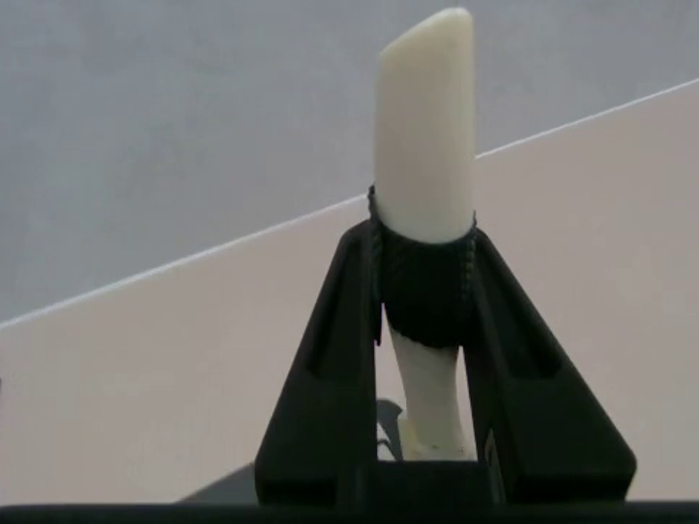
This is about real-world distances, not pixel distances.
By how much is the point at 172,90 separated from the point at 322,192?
0.218m

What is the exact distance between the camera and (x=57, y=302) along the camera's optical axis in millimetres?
586

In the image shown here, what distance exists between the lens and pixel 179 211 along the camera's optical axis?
0.587 meters

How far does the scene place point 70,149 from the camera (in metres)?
0.508

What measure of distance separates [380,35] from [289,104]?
132 millimetres

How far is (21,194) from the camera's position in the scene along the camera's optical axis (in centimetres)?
51.3

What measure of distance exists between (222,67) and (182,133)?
3.27 inches

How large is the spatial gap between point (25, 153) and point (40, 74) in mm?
79

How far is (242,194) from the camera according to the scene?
60.7 cm

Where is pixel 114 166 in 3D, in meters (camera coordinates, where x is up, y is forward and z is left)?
(0.103, 0.533, 0.252)

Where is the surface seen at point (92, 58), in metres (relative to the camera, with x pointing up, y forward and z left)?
(0.194, 0.475, 0.245)

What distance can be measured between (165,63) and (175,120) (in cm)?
5.8

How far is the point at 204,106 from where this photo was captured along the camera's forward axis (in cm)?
53.6

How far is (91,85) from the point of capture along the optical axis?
486 mm

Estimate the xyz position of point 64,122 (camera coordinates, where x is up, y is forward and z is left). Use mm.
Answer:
(138, 495, 281)

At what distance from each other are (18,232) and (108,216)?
0.286 ft

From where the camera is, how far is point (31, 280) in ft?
1.844

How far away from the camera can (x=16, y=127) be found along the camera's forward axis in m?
0.482
